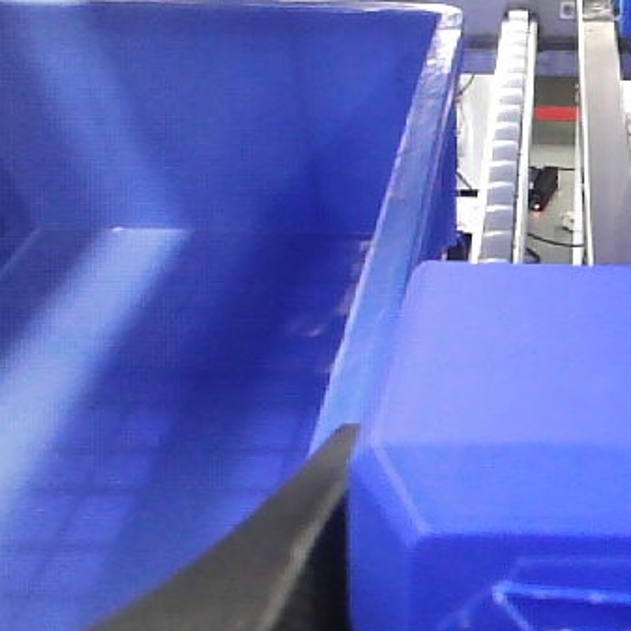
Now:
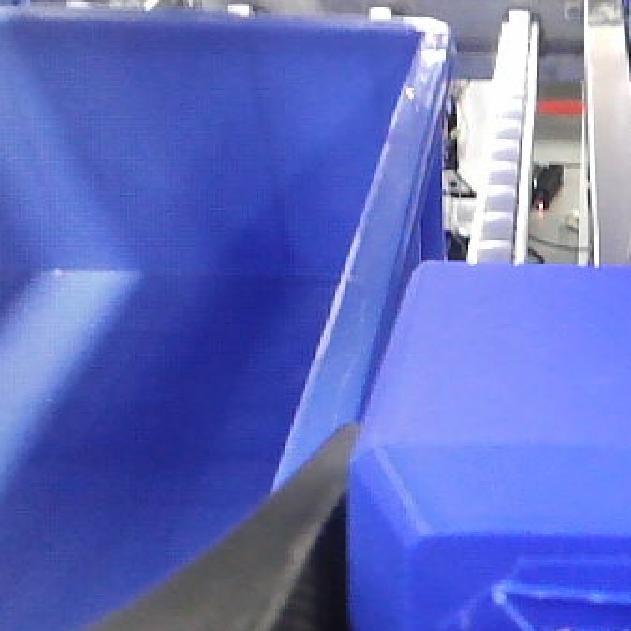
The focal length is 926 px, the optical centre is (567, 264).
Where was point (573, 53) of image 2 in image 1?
[568, 48]
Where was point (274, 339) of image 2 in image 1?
[308, 283]
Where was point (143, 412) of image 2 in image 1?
[199, 340]
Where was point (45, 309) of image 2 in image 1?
[107, 259]
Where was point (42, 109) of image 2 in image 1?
[108, 83]
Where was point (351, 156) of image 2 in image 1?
[374, 124]
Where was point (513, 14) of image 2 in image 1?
[513, 13]
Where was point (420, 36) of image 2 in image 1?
[437, 17]
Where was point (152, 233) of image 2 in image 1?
[200, 193]
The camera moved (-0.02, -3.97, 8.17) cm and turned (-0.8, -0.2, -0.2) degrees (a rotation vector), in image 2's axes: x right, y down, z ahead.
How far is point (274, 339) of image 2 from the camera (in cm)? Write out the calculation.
Same point in image 1: (308, 283)
Lens distortion: small
Without the rotation = (308, 283) rotated by (0.8, 0.2, 0.2) degrees = (311, 269)
Parallax in y = 269 - 339 = -70 px
Pixels from centre = 269 - 264 = 5 px
Depth = (focal length × move down - pixels from centre × move ahead) / parallax = (926 × (-3.97) - 5 × 8.17) / (-70) = (-3676.22 - 40.85) / (-70) = -3717.07 / (-70) = 53.1 cm
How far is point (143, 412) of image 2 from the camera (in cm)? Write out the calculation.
Same point in image 1: (199, 340)
Lens distortion: small
Without the rotation = (199, 340) rotated by (0.8, 0.2, 0.2) degrees = (203, 326)
Parallax in y = 326 - 412 = -86 px
Pixels from centre = 326 - 264 = 62 px
Depth = (focal length × move down - pixels from centre × move ahead) / parallax = (926 × (-3.97) - 62 × 8.17) / (-86) = (-3676.22 - 506.54) / (-86) = -4182.76 / (-86) = 48.6 cm
